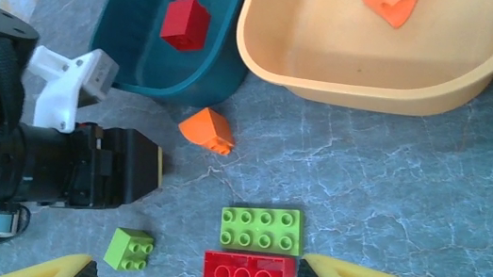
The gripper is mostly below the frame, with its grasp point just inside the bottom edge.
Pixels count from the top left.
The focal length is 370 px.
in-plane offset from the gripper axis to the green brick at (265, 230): right by 0.051 m, then down by 0.110 m
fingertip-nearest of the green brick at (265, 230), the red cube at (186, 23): the green brick
